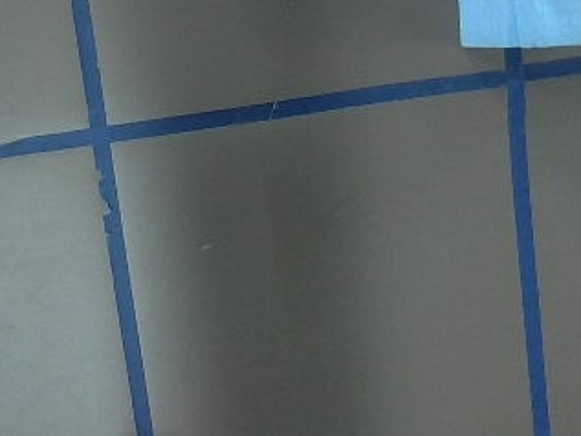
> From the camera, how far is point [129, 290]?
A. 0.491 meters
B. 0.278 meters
A.
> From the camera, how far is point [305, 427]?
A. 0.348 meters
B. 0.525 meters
B.
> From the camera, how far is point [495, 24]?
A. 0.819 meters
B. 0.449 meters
B.
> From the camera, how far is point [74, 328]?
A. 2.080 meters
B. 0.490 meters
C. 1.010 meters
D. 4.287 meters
B.
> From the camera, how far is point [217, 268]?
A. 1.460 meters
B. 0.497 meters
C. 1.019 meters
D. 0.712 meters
B.
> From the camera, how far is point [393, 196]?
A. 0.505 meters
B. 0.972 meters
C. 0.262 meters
A.
